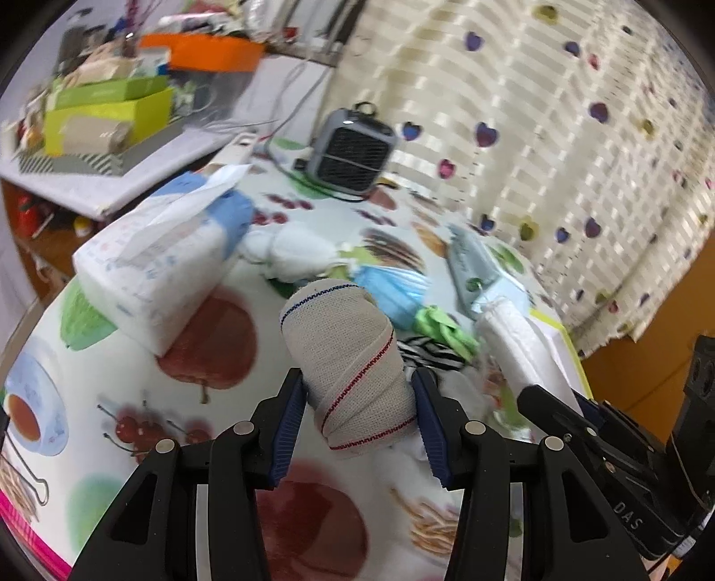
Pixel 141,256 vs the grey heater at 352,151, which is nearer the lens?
The closer one is pixel 141,256.

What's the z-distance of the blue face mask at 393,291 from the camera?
236 millimeters from the camera.

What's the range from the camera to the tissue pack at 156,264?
The tissue pack at 156,264 sits about 127 millimeters away.

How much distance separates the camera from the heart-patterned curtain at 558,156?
The heart-patterned curtain at 558,156 sits about 478 millimeters away.

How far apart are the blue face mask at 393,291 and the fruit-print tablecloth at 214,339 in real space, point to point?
Somewhere around 152 millimeters.

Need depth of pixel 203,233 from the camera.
Around 165 millimeters.

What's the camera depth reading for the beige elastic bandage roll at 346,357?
104 millimeters.

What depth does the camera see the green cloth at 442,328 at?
Estimated at 254 millimeters.

